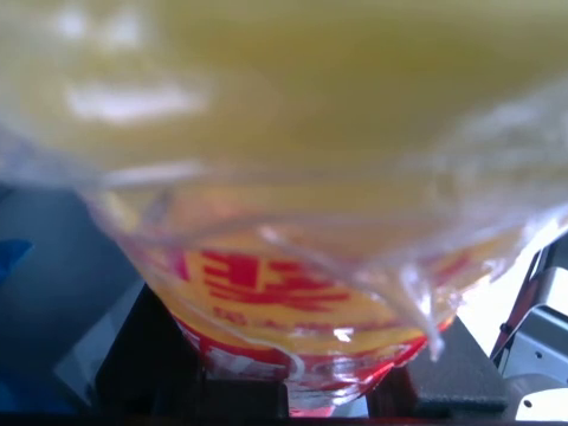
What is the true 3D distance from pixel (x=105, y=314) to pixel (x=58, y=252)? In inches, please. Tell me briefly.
A straight line from pixel (x=105, y=314) to pixel (x=58, y=252) would be 2.8 inches long.

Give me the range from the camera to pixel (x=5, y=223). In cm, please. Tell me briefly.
From where the picture was taken, pixel (x=5, y=223) is about 29.8 centimeters away.

